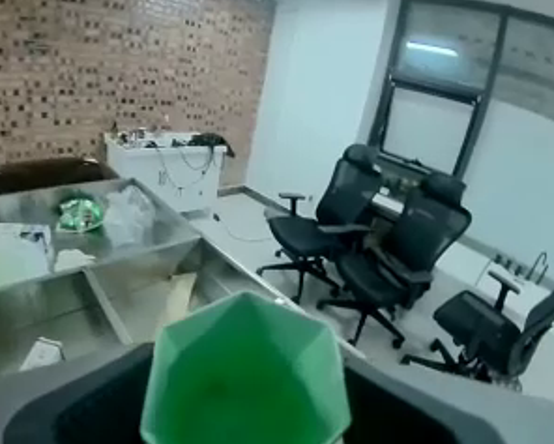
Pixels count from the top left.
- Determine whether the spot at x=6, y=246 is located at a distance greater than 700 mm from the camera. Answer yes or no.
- No
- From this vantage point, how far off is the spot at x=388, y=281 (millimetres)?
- Roughly 1759 mm.
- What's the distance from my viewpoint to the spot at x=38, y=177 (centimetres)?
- It's 69.3 cm away.
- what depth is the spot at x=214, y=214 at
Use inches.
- About 118.9 in from the camera.
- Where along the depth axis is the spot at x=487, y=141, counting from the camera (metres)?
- I'd estimate 2.136 m.
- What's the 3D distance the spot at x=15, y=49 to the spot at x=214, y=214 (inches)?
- ~93.5 in
